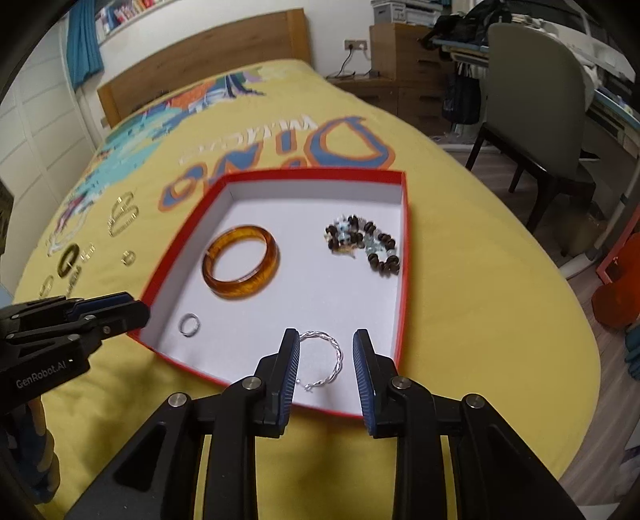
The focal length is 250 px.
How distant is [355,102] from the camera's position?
0.525 m

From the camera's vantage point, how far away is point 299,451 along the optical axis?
0.393ft

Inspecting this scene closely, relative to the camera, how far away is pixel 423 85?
45.83 inches

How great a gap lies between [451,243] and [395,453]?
17.6 centimetres

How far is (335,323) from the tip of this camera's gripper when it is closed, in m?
0.046

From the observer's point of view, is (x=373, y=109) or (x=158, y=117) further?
(x=158, y=117)

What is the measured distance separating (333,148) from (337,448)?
35.1 cm

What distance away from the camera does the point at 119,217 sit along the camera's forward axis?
1.007 ft

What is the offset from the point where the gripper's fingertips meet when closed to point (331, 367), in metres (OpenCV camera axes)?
(0.003, 0.026, 0.027)

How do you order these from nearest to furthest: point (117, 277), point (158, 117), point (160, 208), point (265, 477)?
point (265, 477)
point (117, 277)
point (160, 208)
point (158, 117)

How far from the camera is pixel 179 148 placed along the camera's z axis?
0.460 metres

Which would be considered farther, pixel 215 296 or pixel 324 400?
pixel 215 296

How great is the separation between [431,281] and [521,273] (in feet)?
0.330

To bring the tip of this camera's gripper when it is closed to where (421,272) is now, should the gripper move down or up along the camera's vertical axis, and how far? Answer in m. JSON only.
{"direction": "up", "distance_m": 0.037}

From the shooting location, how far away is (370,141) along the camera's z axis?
0.338m

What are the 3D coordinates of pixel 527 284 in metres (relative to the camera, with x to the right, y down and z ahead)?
(0.184, 0.010, 0.170)

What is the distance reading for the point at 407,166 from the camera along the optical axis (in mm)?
289

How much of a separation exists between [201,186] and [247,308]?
0.229 meters

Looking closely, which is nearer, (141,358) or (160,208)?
(141,358)

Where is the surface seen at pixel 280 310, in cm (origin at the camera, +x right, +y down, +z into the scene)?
(-3.5, 2.9, 18.7)

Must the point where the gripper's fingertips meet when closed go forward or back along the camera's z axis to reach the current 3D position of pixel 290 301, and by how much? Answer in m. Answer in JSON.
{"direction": "forward", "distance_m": 0.061}

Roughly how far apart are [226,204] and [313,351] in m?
0.202

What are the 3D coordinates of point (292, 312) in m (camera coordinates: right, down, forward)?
(-0.025, 0.030, 0.185)

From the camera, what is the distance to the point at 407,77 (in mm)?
1126

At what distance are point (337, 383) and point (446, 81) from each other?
5.529 feet

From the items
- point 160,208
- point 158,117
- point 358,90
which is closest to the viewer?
point 160,208

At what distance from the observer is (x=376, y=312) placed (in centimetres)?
17.5
